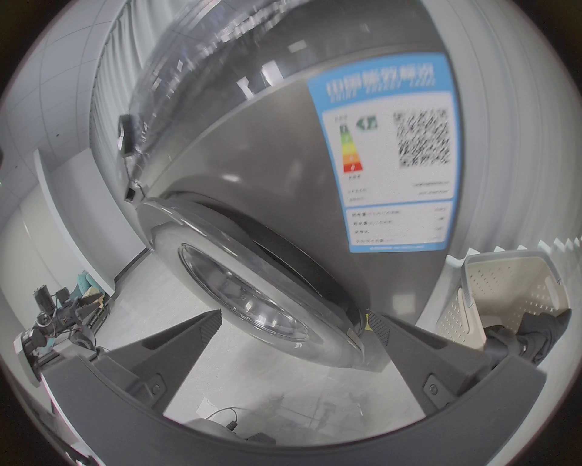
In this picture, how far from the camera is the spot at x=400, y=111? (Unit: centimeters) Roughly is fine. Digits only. 5
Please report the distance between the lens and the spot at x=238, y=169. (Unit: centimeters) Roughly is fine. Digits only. 10
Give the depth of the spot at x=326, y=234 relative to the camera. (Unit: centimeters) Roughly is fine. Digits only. 11
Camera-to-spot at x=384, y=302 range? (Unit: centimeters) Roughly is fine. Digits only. 13
